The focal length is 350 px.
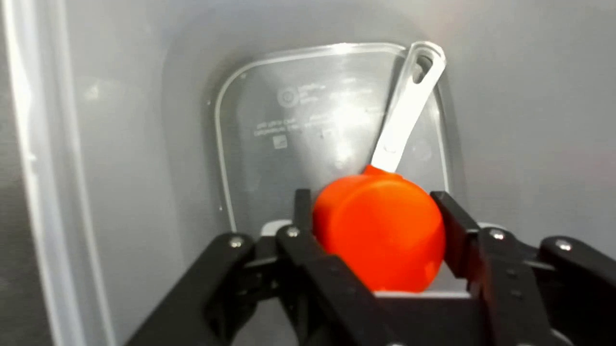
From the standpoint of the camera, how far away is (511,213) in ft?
0.62

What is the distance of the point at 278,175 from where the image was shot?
0.18 m

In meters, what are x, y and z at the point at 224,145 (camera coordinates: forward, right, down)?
(0.178, -0.042, -0.014)

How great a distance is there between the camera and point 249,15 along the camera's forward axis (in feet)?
0.57

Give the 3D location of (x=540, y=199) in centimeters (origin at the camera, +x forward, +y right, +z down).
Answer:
(19.3, 12.7, 1.4)

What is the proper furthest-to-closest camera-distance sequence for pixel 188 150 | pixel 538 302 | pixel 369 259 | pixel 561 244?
pixel 188 150, pixel 369 259, pixel 561 244, pixel 538 302

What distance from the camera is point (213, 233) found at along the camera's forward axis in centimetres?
17.5

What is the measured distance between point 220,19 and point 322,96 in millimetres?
62

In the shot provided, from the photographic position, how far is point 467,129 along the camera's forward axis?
0.19 meters

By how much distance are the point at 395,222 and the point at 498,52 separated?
0.12 m

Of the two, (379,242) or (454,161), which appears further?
(454,161)

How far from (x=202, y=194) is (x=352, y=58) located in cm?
10.4

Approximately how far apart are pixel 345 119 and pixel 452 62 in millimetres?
66

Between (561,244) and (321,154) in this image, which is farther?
(321,154)

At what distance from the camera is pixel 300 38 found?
7.13 inches

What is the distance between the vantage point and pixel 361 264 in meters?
0.14

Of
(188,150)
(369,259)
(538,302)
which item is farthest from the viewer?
(188,150)

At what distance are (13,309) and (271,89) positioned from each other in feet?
0.50

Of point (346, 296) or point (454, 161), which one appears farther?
point (454, 161)

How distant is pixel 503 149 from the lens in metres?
0.19

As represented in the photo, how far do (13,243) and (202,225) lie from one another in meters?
0.08

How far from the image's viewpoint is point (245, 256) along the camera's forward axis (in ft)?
0.35

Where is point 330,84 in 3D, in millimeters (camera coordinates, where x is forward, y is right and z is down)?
(183, 11, -46)
